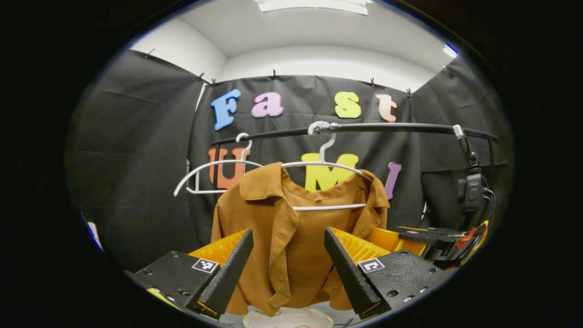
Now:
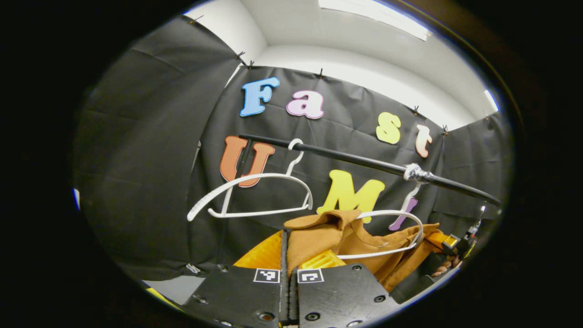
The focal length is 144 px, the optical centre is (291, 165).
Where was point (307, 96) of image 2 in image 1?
[266, 98]
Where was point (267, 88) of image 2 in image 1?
[231, 100]
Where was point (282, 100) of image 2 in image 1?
[246, 107]
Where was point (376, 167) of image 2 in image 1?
[293, 134]
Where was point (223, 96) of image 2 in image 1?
[197, 116]
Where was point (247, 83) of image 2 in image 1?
[214, 99]
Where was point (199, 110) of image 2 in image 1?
[180, 133]
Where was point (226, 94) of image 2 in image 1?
[199, 114]
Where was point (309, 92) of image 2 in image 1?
[268, 93]
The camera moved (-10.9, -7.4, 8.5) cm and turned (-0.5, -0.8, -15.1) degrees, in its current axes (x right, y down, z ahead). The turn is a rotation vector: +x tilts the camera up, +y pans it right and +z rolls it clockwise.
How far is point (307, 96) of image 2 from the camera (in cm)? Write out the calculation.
In image 1: (266, 98)
Lens distortion: too large to triangulate
Depth ≈ 76.5 cm
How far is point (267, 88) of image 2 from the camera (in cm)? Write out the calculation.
In image 1: (231, 100)
Lens distortion: too large to triangulate
Depth ≈ 76.7 cm
